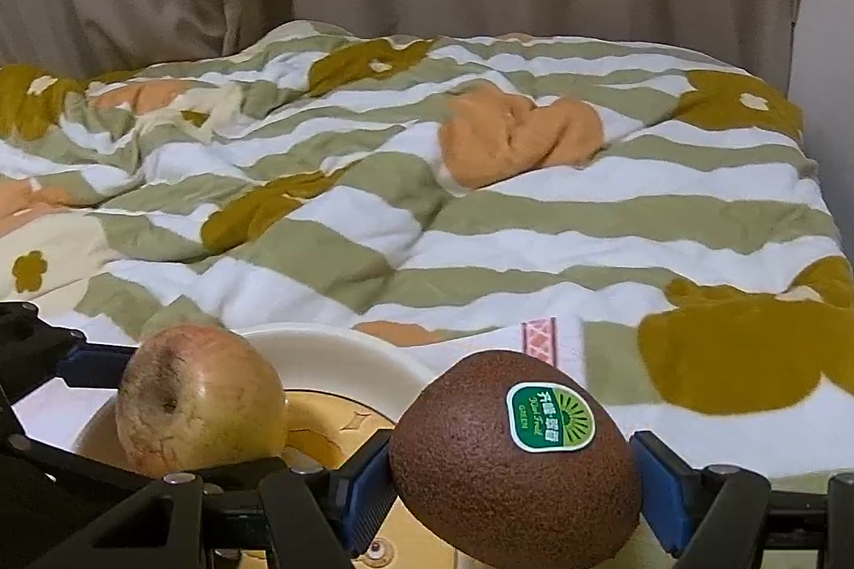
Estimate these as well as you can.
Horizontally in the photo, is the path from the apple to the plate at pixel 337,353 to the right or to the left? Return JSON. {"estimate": "right"}
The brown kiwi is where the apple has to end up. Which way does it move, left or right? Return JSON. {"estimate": "right"}
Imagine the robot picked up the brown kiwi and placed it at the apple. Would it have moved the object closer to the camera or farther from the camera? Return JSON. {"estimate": "farther"}
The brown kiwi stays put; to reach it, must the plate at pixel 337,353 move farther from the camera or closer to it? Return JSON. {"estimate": "closer"}
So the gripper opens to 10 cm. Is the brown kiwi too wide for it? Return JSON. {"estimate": false}
